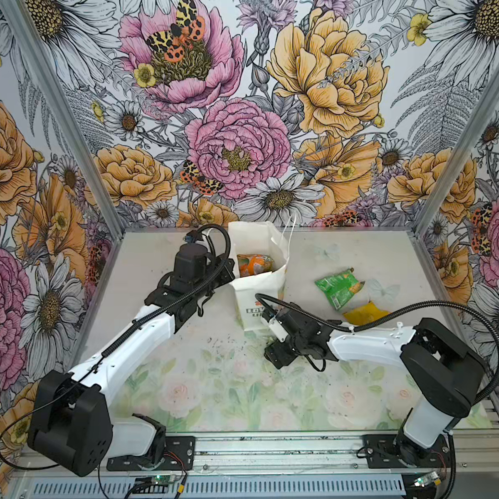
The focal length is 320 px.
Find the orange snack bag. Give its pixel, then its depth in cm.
(248, 265), 96.2 cm
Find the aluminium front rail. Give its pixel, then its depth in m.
(217, 454), 0.769 m
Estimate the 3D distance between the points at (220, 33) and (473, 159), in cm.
82.4
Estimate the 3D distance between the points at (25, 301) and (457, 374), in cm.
92.4
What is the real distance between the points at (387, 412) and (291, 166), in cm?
78.3
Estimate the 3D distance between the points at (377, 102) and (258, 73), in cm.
35.1
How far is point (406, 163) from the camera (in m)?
1.063
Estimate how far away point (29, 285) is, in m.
0.790
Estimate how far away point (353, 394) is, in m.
0.847
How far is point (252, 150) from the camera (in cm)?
101.8
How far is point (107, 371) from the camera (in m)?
0.450
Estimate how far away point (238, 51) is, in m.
0.811
